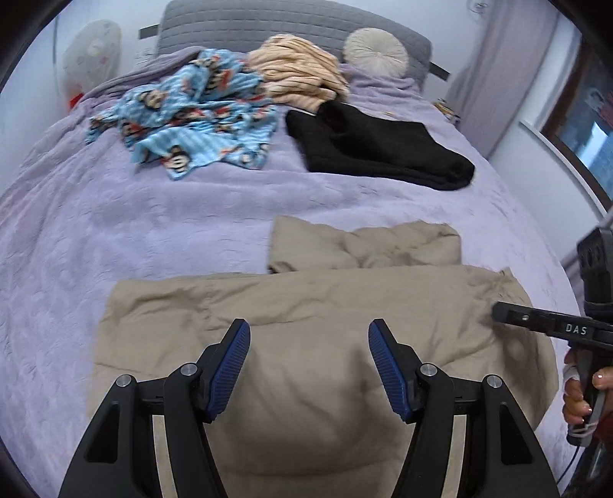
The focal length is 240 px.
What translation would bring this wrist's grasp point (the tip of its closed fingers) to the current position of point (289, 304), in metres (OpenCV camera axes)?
(-0.014, -0.003, 0.047)

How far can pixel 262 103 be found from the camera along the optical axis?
1.635 ft

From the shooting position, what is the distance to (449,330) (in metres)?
0.164

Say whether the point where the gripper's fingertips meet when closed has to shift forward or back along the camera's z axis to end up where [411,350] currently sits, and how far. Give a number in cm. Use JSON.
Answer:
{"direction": "back", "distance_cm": 4.6}

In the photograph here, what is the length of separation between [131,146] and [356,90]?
0.813 m

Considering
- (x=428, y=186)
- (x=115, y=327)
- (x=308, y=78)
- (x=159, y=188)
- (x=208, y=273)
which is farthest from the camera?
(x=308, y=78)

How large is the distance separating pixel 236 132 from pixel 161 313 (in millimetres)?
327

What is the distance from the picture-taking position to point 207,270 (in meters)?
0.230

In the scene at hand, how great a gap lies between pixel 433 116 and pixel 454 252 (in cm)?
90.2

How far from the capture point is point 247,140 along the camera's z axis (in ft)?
1.176

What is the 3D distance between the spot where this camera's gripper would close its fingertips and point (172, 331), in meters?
0.105

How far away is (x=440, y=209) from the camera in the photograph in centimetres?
39.1

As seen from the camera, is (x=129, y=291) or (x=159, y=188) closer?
(x=129, y=291)

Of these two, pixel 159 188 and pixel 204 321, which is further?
pixel 159 188

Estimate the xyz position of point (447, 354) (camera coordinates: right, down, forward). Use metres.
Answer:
(0.109, 0.073, 0.154)

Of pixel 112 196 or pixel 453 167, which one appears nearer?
pixel 112 196

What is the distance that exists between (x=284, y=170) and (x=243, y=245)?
0.160m

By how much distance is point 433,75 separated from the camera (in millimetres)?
1148

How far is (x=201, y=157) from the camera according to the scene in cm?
32.1

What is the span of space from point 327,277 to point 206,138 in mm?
306

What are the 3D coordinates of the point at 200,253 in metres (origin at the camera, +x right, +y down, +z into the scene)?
(-0.116, -0.010, 0.239)

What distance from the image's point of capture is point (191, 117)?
0.350 metres

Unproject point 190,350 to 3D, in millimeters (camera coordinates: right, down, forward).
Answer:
(-82, 61, 143)

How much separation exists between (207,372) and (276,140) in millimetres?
454

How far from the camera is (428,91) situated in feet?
4.125

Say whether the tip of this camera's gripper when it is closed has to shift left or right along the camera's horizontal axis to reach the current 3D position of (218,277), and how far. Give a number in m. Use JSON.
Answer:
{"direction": "left", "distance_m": 0.078}

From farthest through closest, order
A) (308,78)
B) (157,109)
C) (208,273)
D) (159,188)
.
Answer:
(308,78) → (157,109) → (159,188) → (208,273)
